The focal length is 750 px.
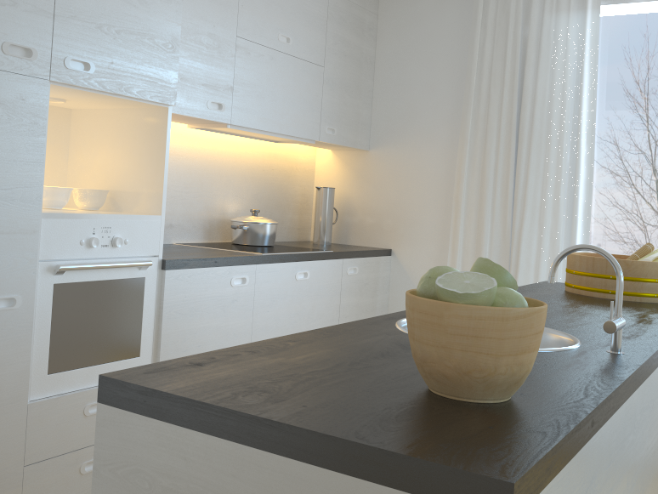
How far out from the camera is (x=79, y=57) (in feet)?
8.05

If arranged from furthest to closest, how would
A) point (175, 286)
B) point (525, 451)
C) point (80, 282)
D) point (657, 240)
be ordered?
point (657, 240), point (175, 286), point (80, 282), point (525, 451)

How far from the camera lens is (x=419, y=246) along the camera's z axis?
4546 mm

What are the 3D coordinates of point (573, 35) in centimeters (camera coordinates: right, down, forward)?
(130, -113, 400)

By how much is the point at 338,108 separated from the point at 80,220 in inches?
83.7

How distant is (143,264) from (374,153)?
2.22 metres

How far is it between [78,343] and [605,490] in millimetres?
1902

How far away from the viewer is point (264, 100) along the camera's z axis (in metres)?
3.71

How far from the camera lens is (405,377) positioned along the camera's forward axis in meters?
1.21

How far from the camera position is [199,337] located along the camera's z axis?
313cm

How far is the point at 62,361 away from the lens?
101 inches

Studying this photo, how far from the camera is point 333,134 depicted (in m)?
4.31

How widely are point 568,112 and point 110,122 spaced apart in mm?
2381

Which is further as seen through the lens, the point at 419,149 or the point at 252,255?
the point at 419,149

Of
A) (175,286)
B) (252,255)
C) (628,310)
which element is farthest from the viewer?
(252,255)

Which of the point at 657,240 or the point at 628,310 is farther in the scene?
the point at 657,240

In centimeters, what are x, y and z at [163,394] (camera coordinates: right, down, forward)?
(-22, 20, 102)

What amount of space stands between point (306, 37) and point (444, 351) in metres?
3.19

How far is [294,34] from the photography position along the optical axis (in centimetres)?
388

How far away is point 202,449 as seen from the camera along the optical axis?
38.8 inches

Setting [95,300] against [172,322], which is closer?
[95,300]

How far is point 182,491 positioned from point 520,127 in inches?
137

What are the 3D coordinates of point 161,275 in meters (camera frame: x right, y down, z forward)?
(-0.66, 0.11, 2.93)
